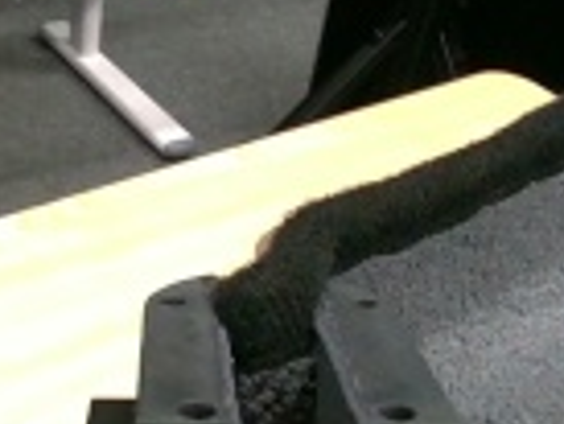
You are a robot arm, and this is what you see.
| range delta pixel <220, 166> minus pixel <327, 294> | 34 cm |
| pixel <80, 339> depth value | 33 cm |
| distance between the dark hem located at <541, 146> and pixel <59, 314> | 24 cm |
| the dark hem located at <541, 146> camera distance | 14 cm |
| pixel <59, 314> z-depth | 34 cm |
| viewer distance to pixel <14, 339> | 32 cm |
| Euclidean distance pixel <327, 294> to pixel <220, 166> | 34 cm |
